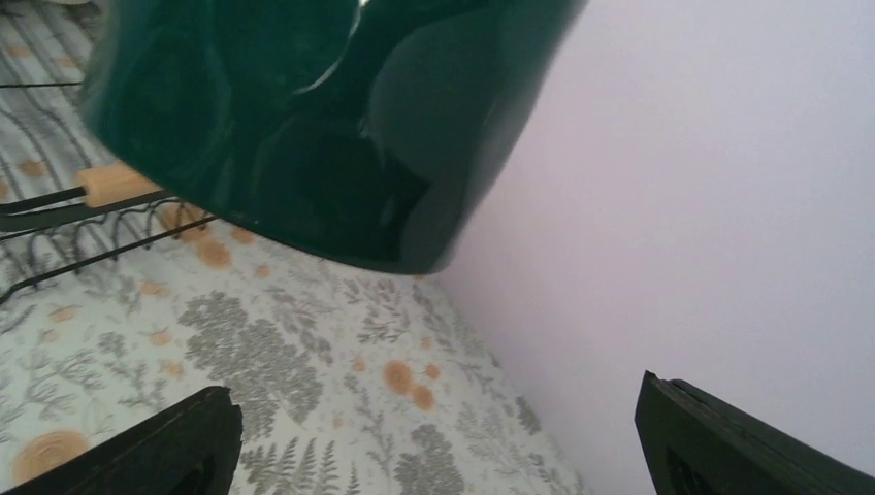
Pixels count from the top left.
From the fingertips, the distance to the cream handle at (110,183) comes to 21.3 cm.
